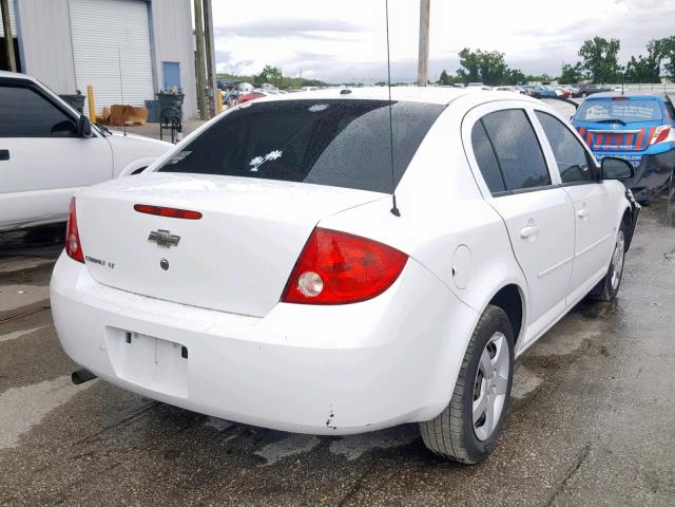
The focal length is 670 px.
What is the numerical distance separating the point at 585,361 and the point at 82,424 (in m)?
2.88

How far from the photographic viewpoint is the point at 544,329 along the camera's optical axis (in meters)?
3.60

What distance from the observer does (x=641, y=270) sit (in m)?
6.36

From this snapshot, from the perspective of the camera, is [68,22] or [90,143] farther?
[68,22]

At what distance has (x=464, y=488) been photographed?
2.70 meters

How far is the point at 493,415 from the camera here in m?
2.97

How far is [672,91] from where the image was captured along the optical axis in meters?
49.7

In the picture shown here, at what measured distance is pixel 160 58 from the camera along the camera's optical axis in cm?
2248

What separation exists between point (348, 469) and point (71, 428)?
4.48 feet

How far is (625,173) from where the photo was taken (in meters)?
4.43

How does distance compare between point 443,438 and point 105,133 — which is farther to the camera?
point 105,133

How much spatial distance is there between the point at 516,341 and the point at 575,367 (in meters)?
0.94

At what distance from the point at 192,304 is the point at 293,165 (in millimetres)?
789

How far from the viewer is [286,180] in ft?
9.19

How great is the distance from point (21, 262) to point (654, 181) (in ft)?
27.1

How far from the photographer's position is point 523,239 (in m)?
3.08

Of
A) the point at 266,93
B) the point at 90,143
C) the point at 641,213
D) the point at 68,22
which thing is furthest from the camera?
the point at 266,93

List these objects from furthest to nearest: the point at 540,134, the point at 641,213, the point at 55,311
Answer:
the point at 641,213 → the point at 540,134 → the point at 55,311

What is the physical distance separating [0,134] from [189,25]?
61.2 ft

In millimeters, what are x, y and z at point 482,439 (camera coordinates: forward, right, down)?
(2859, 620, 795)

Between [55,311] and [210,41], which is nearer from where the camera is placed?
[55,311]

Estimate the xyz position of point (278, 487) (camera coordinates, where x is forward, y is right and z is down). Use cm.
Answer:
(271, -24, 95)

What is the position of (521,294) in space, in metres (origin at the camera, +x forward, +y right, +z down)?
(3.11, 0.85, 0.19)
